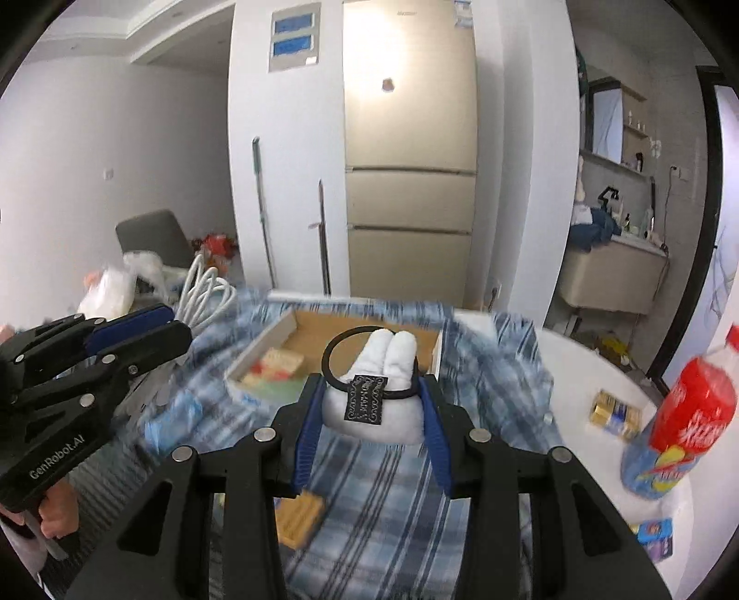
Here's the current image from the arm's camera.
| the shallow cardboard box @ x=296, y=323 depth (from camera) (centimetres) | 46 |
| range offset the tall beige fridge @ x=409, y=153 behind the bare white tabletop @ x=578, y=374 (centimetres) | 61 |
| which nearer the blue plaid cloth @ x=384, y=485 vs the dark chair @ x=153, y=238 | blue plaid cloth |
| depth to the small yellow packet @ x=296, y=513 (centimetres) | 19 |
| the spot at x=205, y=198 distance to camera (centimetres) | 279 |
